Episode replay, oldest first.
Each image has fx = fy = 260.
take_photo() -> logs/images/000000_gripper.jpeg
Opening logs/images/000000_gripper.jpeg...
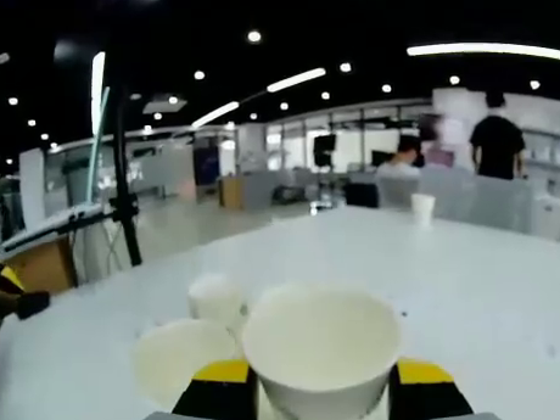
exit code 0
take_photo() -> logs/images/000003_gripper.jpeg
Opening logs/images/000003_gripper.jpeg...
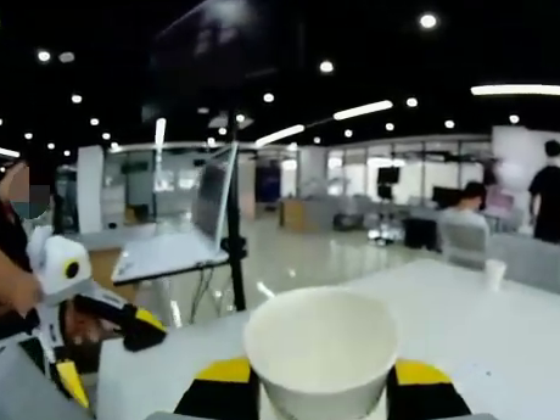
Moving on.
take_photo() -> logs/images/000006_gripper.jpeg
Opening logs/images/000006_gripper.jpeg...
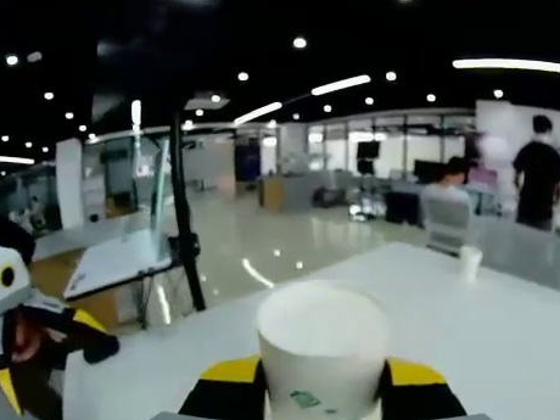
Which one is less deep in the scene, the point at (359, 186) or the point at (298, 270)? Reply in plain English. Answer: I'd say the point at (298, 270).
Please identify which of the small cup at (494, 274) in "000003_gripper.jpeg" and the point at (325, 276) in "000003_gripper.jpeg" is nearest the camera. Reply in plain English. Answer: The small cup at (494, 274) in "000003_gripper.jpeg" is closest.
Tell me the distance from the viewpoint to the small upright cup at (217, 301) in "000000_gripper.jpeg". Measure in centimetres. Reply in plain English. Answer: Approximately 20.3 cm.
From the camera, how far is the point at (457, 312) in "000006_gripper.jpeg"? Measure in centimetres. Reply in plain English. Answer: The point at (457, 312) in "000006_gripper.jpeg" sits about 46.1 cm away.
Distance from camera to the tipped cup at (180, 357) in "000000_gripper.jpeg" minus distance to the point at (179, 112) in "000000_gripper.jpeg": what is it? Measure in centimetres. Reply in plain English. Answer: Roughly -523.5 cm.
